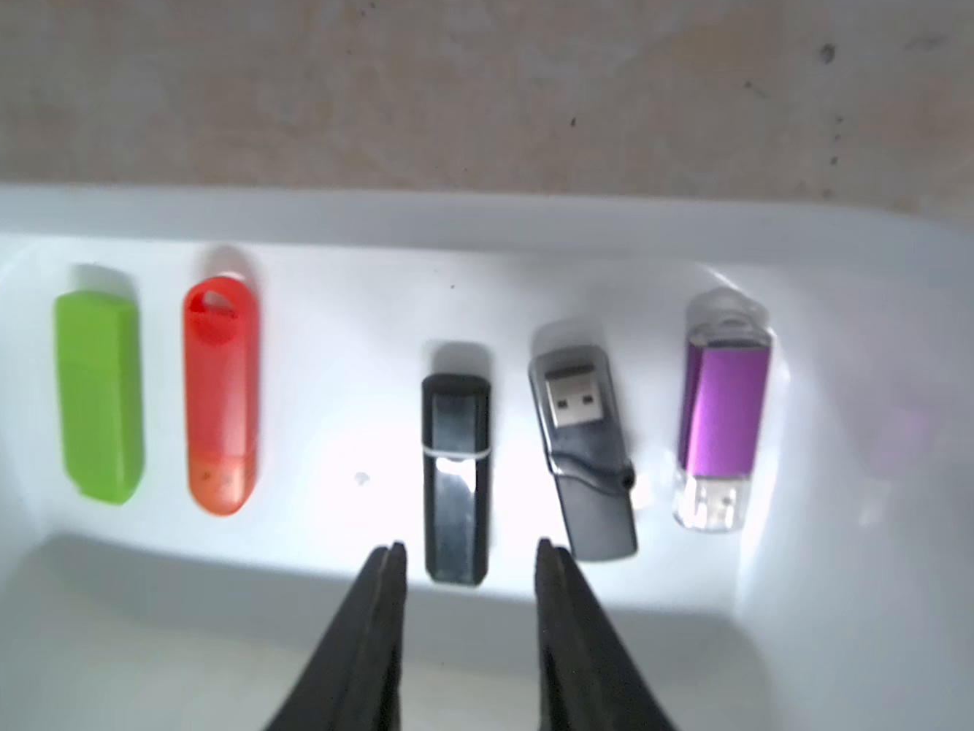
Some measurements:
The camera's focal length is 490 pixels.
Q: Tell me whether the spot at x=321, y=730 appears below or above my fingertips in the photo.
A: In the photo, the spot at x=321, y=730 is below the fingertips.
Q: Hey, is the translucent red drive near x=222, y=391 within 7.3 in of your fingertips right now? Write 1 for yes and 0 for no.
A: 1
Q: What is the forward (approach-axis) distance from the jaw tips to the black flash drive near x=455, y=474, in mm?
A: Still 34 mm.
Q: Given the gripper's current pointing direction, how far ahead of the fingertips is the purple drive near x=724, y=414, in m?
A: About 0.032 m, forward only.
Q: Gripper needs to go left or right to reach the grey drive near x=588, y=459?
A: Should be right.
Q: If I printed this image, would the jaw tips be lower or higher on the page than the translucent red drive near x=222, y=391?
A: In the image, the jaw tips appear lower than the translucent red drive near x=222, y=391.
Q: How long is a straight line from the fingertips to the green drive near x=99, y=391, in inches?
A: It measures 4.2 in.
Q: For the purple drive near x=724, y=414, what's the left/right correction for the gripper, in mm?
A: 65 mm right, approximately.
